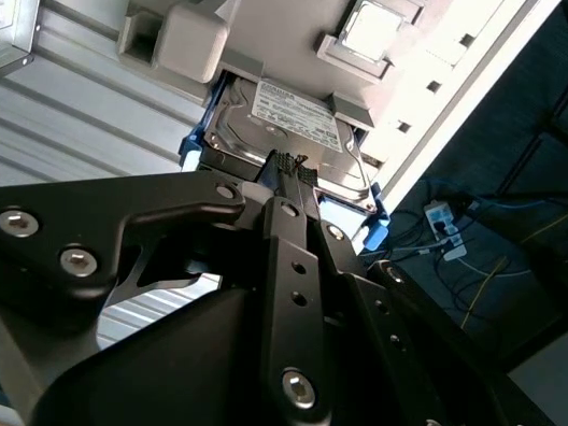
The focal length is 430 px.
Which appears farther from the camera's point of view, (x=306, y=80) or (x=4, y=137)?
(x=4, y=137)

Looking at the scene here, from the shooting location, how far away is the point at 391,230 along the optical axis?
1.390 meters

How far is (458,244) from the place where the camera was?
1362mm

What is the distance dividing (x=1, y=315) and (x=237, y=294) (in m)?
0.042

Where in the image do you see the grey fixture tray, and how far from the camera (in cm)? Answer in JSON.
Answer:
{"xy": [272, 10], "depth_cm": 30.9}

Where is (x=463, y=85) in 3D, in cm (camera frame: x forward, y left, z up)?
(34.9, -14.4, 10.3)

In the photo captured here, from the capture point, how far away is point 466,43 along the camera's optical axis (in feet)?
1.081

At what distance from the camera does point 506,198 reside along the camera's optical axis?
1170 millimetres

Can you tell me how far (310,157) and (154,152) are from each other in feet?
0.638

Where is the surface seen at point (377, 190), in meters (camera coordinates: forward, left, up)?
(0.249, -0.053, 0.013)

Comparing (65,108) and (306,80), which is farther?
(65,108)

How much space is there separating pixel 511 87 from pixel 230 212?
4.000 feet

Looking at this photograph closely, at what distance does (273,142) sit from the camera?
0.235m

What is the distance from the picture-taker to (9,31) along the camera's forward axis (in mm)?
306

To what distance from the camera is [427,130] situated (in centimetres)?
37.2

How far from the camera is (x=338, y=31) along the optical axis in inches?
12.46

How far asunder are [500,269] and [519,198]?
15.19 inches

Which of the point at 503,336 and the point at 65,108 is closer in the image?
the point at 65,108
